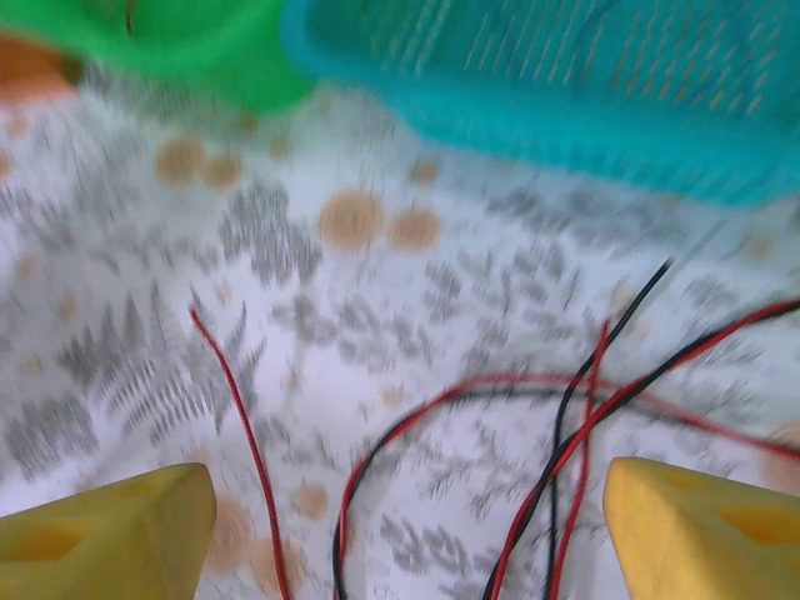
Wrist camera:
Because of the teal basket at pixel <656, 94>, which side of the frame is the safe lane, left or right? left
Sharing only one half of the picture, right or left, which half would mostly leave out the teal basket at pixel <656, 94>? left
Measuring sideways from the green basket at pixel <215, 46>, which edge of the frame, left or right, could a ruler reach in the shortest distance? left
